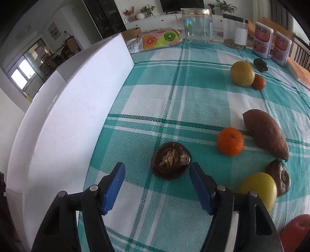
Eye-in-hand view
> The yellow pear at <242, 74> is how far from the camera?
About 14.1cm.
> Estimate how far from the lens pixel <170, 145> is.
About 13.0cm.
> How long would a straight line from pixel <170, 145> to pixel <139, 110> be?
About 9.1cm.
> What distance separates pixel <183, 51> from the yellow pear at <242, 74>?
About 18.0cm.
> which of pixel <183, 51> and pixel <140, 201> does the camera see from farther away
Pixel <183, 51>.
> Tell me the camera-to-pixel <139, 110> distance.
About 19.0cm.
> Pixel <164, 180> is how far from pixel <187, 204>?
About 3.9cm.
